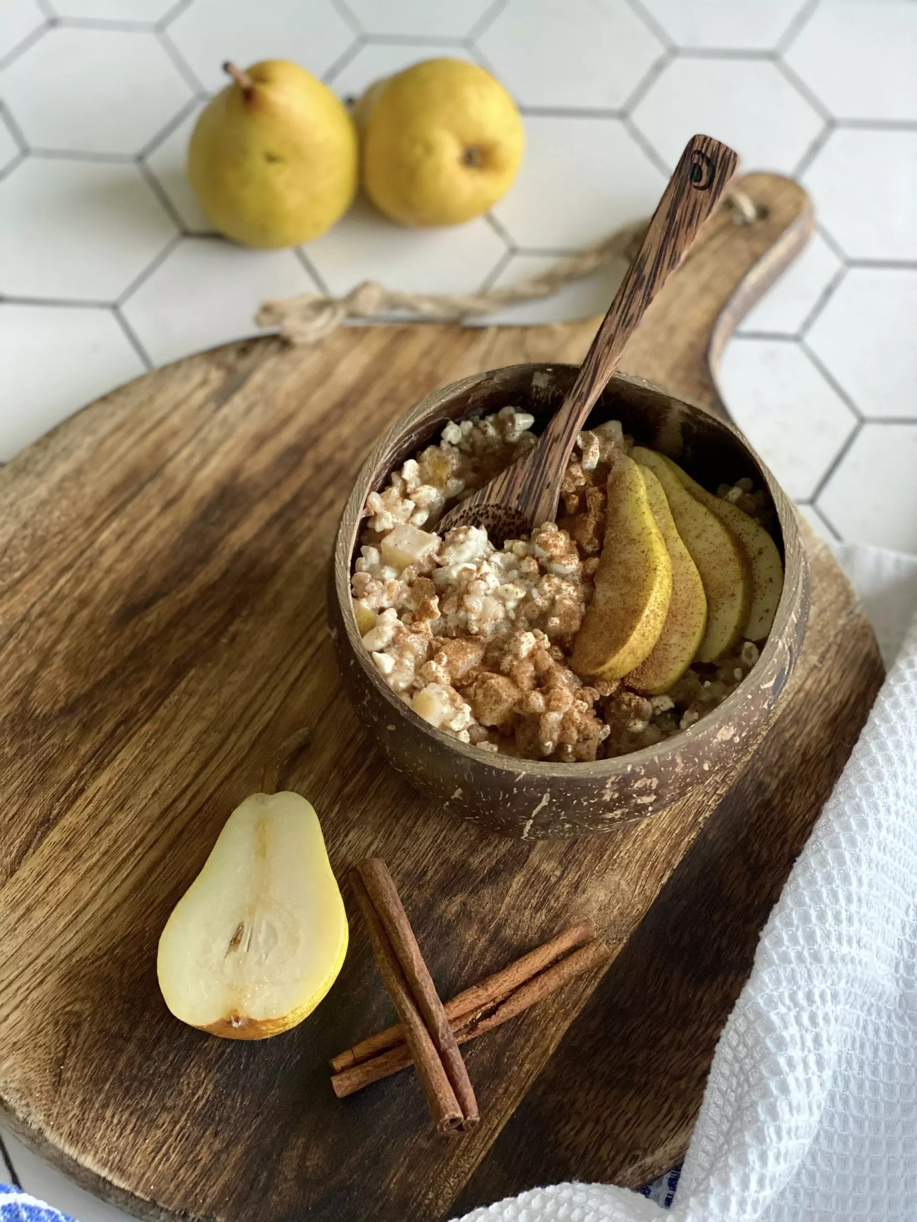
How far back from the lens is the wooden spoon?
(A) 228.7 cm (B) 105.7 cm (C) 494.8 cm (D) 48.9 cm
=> D
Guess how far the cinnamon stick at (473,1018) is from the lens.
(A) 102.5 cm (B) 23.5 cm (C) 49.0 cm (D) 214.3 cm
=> C
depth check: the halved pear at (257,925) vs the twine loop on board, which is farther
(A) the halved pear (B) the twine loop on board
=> B
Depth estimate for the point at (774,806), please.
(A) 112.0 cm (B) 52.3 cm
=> B
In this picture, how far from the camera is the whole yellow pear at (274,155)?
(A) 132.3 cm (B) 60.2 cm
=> B
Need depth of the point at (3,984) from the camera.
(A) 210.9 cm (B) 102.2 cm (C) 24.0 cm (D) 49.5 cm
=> D
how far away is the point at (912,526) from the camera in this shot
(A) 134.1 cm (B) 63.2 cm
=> B
